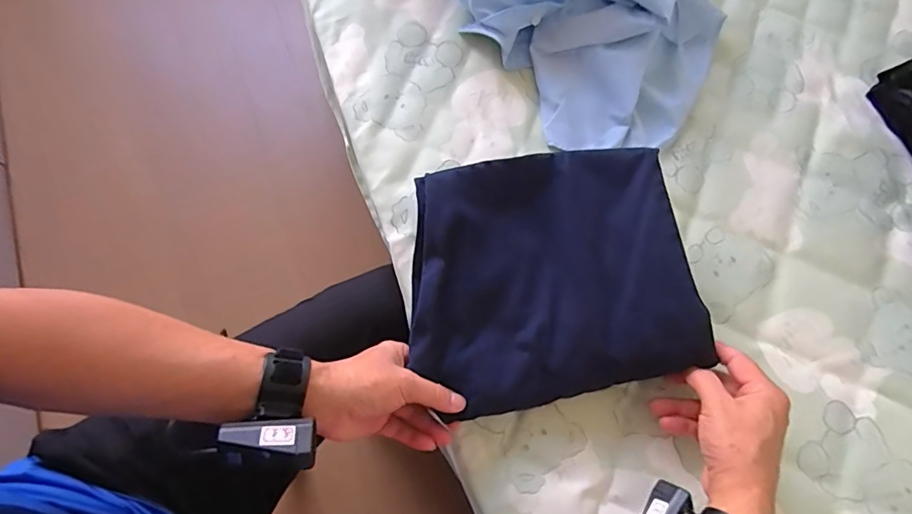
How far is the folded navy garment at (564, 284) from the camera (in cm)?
50.6
